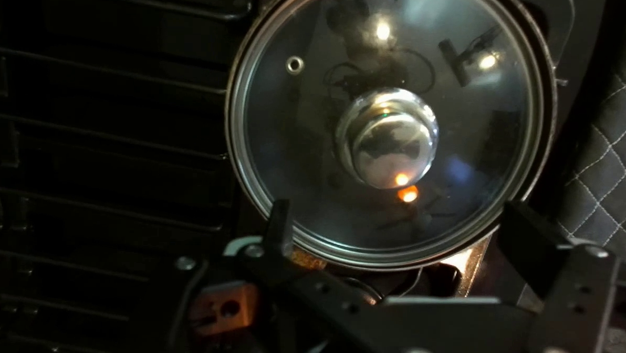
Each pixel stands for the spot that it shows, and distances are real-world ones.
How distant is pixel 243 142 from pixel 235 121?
0.049 ft

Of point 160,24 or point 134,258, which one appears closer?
point 160,24

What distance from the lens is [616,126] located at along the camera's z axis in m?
0.291

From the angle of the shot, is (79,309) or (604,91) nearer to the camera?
(604,91)

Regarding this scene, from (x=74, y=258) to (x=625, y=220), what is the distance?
1.643 feet

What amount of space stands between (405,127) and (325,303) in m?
0.139

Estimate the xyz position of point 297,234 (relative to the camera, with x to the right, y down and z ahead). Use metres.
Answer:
(-0.011, 0.041, 0.271)

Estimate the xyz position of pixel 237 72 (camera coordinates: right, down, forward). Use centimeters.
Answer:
(-4.5, -6.2, 23.1)

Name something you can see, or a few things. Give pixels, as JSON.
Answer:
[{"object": "glass lid", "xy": [389, 134]}]

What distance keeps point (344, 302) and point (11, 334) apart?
45.2 centimetres

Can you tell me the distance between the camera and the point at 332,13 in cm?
21.7

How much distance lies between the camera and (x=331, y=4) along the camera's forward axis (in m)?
0.215

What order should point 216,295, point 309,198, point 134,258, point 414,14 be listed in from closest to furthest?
point 216,295, point 414,14, point 309,198, point 134,258

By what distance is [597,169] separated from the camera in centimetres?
30.4

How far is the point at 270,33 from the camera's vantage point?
0.726 ft

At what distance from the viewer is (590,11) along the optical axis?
288 millimetres

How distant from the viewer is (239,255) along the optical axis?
0.114 metres

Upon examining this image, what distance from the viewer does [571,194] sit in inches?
12.32
